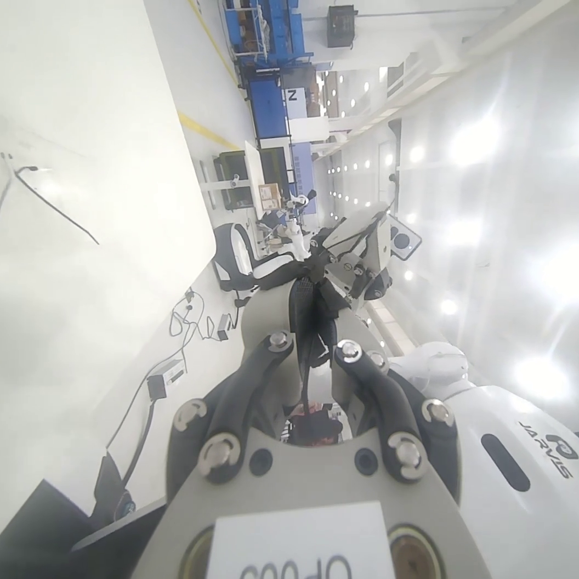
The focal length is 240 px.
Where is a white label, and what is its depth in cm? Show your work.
Pixel: (341, 541)
Edges: (213, 540), (387, 540)
Size in the image = 387 - 213 = 174 px
Physical size ≈ 3.4 cm
Depth = focal length × physical size / size in the image = 240 × 3.4 / 174 = 4.7 cm
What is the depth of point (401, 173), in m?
5.59
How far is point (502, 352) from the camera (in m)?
3.97
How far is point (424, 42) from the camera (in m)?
4.26
